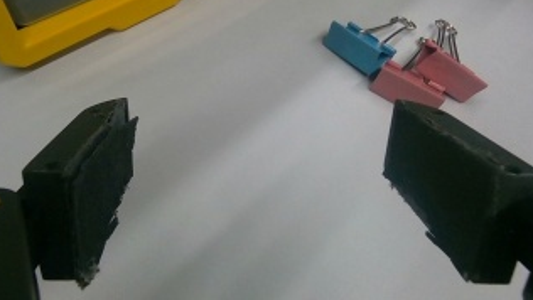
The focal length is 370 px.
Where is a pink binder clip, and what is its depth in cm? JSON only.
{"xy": [439, 66], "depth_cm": 23.7}
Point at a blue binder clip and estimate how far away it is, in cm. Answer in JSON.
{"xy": [349, 41], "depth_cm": 25.3}
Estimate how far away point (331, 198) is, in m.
0.201
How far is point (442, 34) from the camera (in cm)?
28.8
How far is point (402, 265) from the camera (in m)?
0.182
